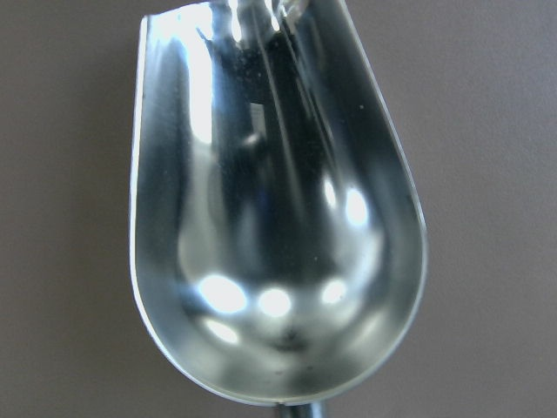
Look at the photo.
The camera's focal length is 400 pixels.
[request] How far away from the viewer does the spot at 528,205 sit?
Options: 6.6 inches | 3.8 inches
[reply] 6.6 inches
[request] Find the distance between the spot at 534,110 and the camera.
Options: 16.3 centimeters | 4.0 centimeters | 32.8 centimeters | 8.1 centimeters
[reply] 16.3 centimeters
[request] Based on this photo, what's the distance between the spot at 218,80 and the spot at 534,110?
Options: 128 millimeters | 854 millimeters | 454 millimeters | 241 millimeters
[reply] 128 millimeters
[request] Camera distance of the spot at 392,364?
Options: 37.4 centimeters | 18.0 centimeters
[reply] 18.0 centimeters
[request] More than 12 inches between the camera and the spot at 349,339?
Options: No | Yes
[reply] No
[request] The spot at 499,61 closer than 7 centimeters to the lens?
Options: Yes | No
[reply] No
